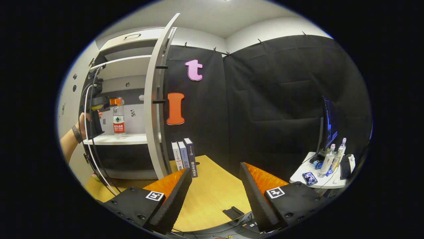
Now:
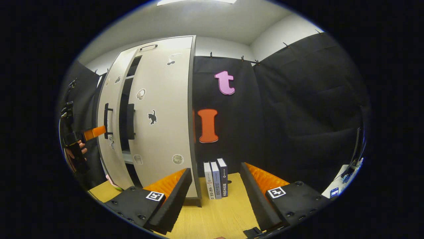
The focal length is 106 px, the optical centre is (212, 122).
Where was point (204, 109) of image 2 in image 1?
[172, 93]
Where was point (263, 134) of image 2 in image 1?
[227, 119]
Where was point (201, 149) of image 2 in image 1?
[169, 131]
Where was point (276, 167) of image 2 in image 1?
[241, 149]
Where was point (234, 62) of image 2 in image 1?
[206, 52]
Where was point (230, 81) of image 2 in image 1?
[198, 68]
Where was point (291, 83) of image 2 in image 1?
[257, 73]
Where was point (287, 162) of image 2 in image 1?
[251, 145]
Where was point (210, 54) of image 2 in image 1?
[185, 44]
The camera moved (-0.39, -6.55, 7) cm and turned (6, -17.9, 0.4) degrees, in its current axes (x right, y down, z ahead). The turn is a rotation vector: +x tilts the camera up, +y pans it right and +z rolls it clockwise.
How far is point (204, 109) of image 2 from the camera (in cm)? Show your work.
Match in image 1: (172, 93)
Lens distortion: too large to triangulate
Estimated depth: about 87.3 cm
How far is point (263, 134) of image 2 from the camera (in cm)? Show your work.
Match in image 1: (227, 119)
Lens distortion: too large to triangulate
Estimated depth: about 97.5 cm
